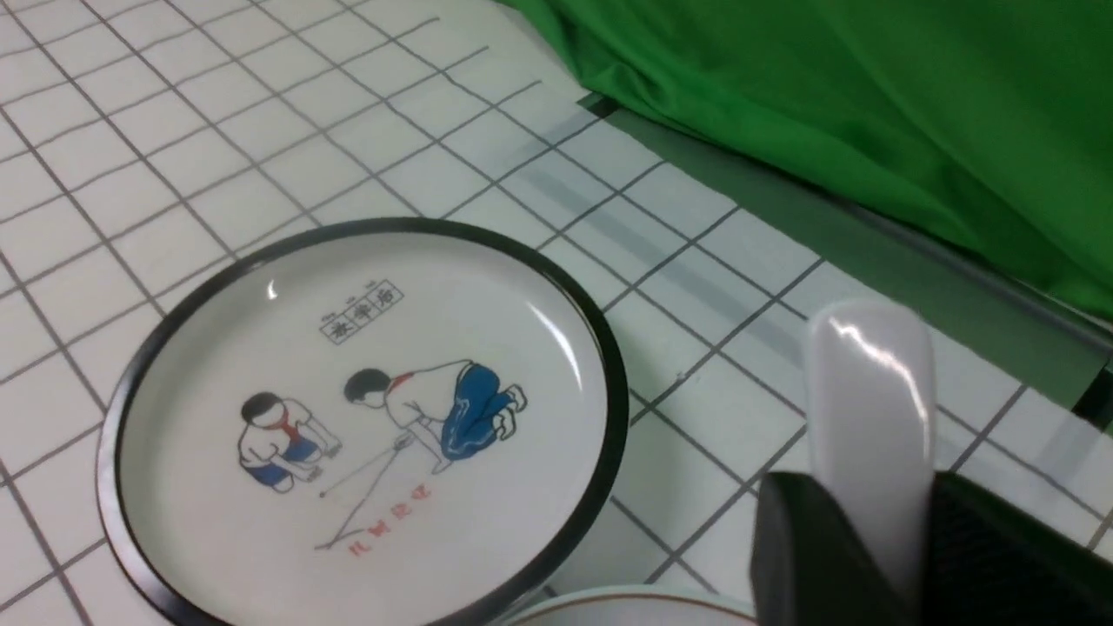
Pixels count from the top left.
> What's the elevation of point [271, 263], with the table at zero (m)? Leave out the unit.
0.021
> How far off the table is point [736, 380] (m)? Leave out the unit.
0.000
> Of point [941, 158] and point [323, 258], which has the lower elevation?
point [323, 258]
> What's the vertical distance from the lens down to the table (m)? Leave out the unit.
0.269
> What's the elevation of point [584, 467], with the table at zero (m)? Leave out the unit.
0.016
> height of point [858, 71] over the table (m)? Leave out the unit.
0.058
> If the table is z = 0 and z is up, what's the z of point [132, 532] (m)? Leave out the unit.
0.019
